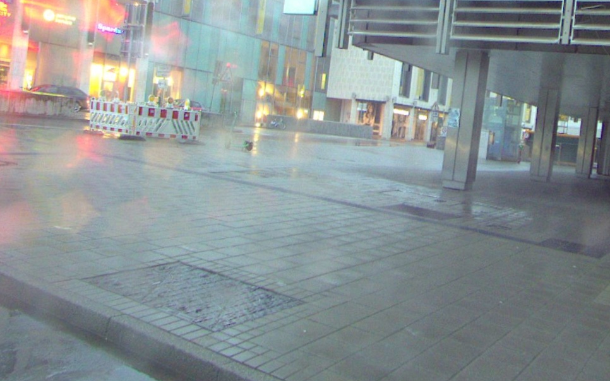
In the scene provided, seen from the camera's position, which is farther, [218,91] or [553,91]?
[218,91]

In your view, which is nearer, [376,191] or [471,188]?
[376,191]

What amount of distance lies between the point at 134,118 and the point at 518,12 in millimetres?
14538

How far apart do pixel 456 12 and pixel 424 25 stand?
2.34 feet

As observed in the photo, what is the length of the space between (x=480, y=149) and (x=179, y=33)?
1098cm

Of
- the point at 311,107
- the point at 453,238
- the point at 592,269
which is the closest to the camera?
the point at 592,269

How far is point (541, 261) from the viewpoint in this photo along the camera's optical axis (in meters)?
7.21

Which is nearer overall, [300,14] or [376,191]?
[376,191]

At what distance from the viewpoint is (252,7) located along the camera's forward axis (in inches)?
2670

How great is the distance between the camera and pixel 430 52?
577 inches

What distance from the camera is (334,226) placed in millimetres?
8221

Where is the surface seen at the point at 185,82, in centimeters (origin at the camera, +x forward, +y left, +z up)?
(2241, 409, 367)

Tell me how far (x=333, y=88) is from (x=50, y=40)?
3600 cm

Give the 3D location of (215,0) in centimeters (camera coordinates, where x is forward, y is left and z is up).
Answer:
(6386, 893, 1865)

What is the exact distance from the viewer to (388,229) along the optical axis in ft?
27.4

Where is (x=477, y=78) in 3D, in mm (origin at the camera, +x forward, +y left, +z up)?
(13516, -3875, 2411)

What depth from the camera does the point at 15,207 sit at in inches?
308

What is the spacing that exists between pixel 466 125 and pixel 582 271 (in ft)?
23.5

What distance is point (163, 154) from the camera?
20.6 meters

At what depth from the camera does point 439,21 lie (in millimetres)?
12482

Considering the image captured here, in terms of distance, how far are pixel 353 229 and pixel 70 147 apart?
912 cm

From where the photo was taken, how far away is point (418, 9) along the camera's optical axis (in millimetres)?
12738

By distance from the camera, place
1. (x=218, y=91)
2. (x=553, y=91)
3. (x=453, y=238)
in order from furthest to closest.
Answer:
(x=218, y=91) → (x=553, y=91) → (x=453, y=238)
